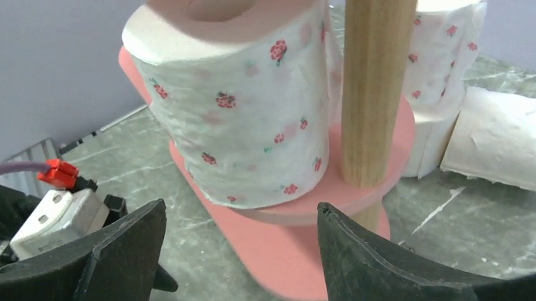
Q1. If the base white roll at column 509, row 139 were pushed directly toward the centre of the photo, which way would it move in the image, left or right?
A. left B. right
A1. A

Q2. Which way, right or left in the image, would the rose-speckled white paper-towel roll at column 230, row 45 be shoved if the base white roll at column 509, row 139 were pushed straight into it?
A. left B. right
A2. A

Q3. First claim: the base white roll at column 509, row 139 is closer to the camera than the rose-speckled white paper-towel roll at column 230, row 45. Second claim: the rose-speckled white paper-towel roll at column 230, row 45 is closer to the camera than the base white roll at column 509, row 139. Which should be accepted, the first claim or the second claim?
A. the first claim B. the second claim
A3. B

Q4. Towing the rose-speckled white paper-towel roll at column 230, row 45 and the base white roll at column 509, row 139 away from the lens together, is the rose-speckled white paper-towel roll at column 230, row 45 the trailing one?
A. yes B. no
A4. A

